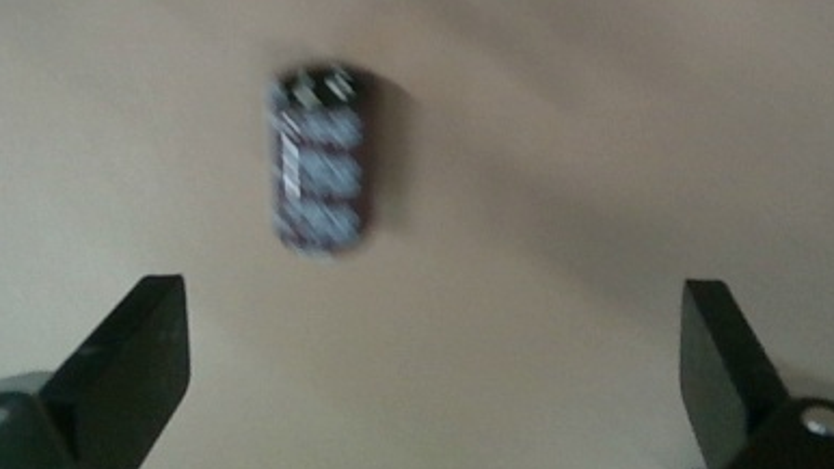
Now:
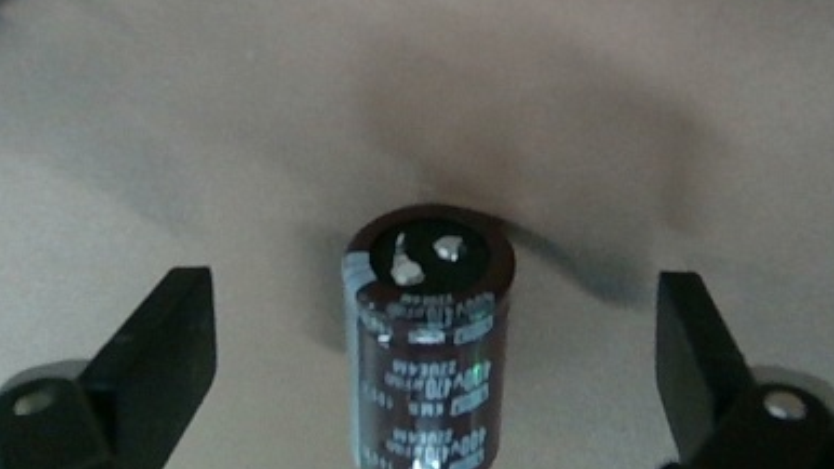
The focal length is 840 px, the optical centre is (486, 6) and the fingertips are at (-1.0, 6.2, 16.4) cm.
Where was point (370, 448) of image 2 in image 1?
[275, 211]
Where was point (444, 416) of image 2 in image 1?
[326, 197]
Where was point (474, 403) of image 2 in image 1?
[348, 192]
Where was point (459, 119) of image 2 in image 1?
[350, 2]
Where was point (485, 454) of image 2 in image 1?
[357, 233]
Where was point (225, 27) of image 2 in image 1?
out of view
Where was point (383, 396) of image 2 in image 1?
[282, 174]
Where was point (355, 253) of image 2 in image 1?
[275, 84]
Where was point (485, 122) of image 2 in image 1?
[367, 6]
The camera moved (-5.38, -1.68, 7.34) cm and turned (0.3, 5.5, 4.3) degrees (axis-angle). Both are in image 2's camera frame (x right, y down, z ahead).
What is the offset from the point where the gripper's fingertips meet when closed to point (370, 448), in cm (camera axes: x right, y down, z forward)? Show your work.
Same point in image 1: (275, 211)
Lens distortion: small
Without the rotation = (275, 211) rotated by (-0.3, -5.5, -4.3) degrees = (203, 240)
Parallax in y = 240 - 448 = -208 px
Pixels from centre = 240 - 6 = 234 px
Depth = (focal length · move down - pixels from centre · move ahead) / parallax = (840 · (-1.68) - 234 · 7.34) / (-208) = (-1411.2 - 1717.56) / (-208) = -3128.76 / (-208) = 15.0 cm
Right of the camera = (x - centre x) · depth / focal length = (370 - 486) · 15.0 / 840 = -2.1 cm
Down from the camera = (y - centre y) · depth / focal length = (448 - 6) · 15.0 / 840 = 7.9 cm
Offset = (right, down, depth) - fingertips = (-2.1, 7.9, 15.0) - (-1.0, 6.2, 16.4) = (-1.1, 1.7, -1.4) cm
Between the fingers? maybe
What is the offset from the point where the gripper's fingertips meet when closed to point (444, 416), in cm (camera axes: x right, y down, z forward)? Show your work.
Same point in image 1: (326, 197)
Lens distortion: small
Without the rotation = (326, 197) rotated by (-0.3, -5.5, -4.3) degrees = (256, 221)
Parallax in y = 221 - 416 = -195 px
Pixels from centre = 221 - 6 = 215 px
Depth = (focal length · move down - pixels from centre · move ahead) / parallax = (840 · (-1.68) - 215 · 7.34) / (-195) = (-1411.2 - 1578.1) / (-195) = -2989.3 / (-195) = 15.3 cm
Right of the camera = (x - centre x) · depth / focal length = (444 - 486) · 15.3 / 840 = -0.8 cm
Down from the camera = (y - centre y) · depth / focal length = (416 - 6) · 15.3 / 840 = 7.5 cm
Offset = (right, down, depth) - fingertips = (-0.8, 7.5, 15.3) - (-1.0, 6.2, 16.4) = (0.2, 1.3, -1.1) cm
Between the fingers? maybe
